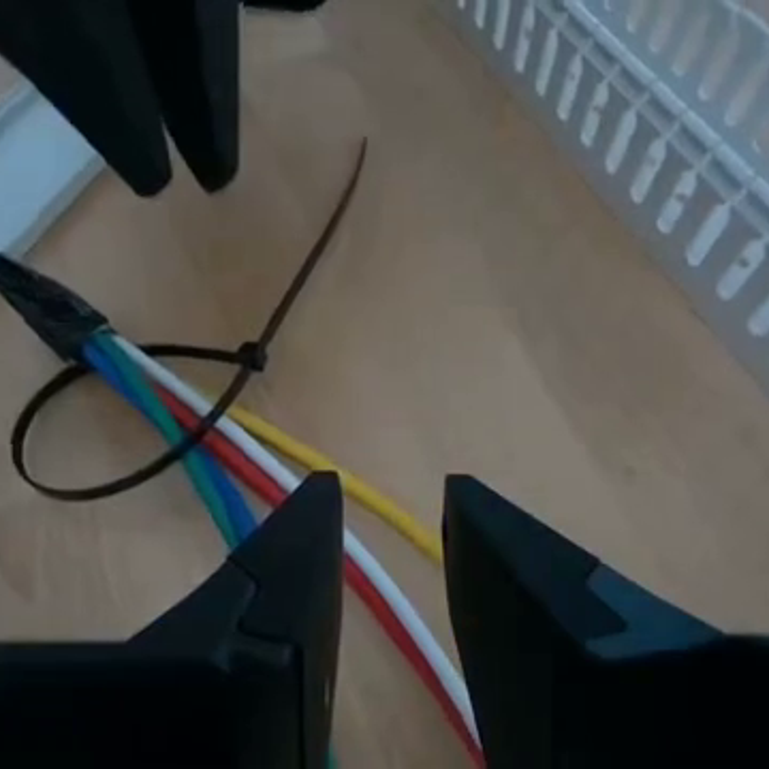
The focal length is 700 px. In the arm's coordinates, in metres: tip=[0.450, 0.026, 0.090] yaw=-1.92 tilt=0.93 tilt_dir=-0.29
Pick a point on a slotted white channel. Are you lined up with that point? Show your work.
Slotted white channel: at (718, 105)
Spot straight below the gripper: (382, 633)
Error right in the picture ≈ 0.127 m
Error up in the picture ≈ 0.173 m
Picture right, in the arm's axes = (cos(yaw), sin(yaw)) = (cos(-1.92), sin(-1.92)) = (-0.342, -0.940)
Picture up, in the arm's axes = (-sin(yaw), cos(yaw)) = (0.940, -0.342)
Move = error right × picture right + error up × picture up = 0.127 × (-0.342, -0.940) + 0.173 × (0.940, -0.342) = (0.119, -0.179) m
Target = tip + move = (0.450, 0.026) + (0.119, -0.179) = (0.569, -0.153) m
Length of the move = √(0.119² + (-0.179)²) = 0.215 m
Lined up (within 0.02 m)? 0.215 ≥ 0.02, so no
